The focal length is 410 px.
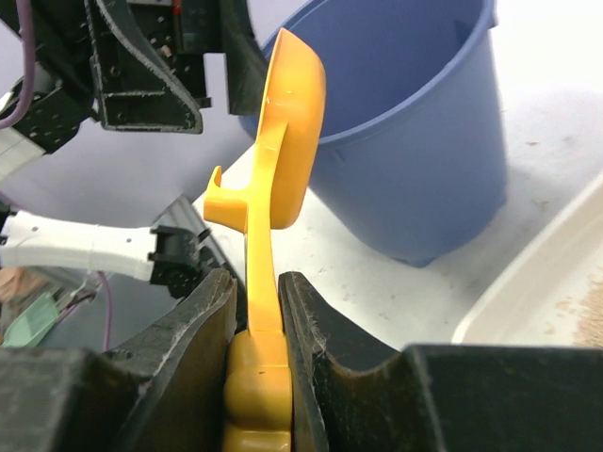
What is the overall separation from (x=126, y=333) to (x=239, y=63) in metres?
0.597

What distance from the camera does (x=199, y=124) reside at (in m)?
0.244

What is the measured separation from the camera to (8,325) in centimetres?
97.3

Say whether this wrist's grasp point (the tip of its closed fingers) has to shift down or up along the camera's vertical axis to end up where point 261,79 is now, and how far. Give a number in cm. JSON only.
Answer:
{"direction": "up", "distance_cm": 13.3}

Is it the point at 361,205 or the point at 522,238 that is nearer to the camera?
the point at 361,205

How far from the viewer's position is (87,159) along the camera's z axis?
2.430ft

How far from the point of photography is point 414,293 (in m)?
0.517

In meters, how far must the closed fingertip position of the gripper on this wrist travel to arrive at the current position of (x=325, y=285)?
0.445

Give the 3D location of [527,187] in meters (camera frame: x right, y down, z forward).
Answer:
(0.273, -0.046, 0.520)

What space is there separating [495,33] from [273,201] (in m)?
0.655

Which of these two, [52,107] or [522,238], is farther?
[522,238]

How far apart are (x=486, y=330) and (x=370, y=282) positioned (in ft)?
0.562

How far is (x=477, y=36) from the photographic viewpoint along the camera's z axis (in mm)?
300

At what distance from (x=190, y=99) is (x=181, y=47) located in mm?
99

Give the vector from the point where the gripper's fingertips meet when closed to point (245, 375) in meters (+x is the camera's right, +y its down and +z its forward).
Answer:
(0.004, 0.016, -0.055)

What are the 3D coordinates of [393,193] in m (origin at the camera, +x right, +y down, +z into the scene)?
(0.083, -0.030, 0.381)

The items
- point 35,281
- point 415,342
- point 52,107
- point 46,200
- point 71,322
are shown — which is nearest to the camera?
point 52,107

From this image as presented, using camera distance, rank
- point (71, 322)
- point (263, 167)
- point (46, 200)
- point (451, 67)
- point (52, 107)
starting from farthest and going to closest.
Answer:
point (71, 322) → point (46, 200) → point (52, 107) → point (451, 67) → point (263, 167)

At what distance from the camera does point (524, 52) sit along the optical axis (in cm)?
63.5

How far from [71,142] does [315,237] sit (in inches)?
18.83

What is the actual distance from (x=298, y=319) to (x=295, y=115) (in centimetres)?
11.3

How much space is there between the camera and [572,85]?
0.565 meters

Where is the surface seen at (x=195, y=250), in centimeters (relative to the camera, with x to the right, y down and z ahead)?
(-16.0, 3.8, 60.5)

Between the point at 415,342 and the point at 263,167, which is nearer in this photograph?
the point at 263,167

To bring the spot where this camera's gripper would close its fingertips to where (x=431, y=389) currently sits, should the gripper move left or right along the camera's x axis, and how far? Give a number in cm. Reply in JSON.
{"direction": "right", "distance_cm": 2.7}

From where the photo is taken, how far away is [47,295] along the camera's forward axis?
922 millimetres

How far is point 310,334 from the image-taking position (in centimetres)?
8.5
